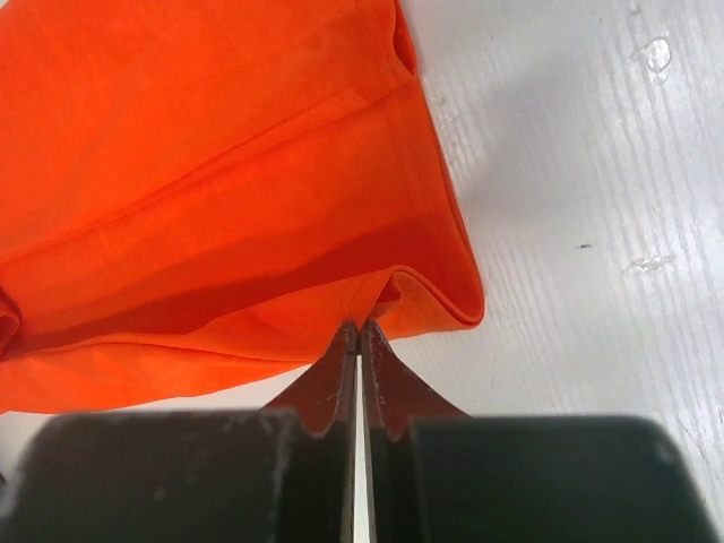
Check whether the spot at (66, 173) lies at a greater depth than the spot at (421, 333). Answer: yes
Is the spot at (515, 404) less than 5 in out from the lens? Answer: no
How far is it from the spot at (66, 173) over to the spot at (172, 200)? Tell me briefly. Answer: It comes to 3.5 in.
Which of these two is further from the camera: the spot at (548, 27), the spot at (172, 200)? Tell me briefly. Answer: My answer is the spot at (172, 200).
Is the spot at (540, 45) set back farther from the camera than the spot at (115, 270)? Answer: no
